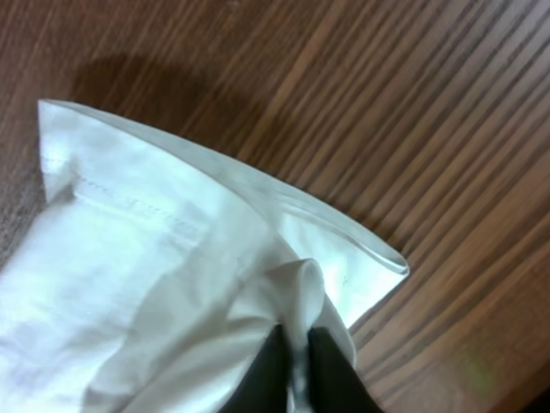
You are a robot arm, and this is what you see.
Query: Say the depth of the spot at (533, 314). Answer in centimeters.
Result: The camera is 18.5cm from the spot at (533, 314).
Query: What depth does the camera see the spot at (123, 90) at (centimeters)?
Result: Roughly 13.5cm from the viewpoint.
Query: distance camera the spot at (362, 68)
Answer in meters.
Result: About 0.132m.
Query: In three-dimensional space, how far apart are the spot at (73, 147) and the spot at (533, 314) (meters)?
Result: The distance is about 0.225m.
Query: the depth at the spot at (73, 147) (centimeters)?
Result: 13.2cm.
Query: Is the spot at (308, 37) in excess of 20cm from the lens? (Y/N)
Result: N.
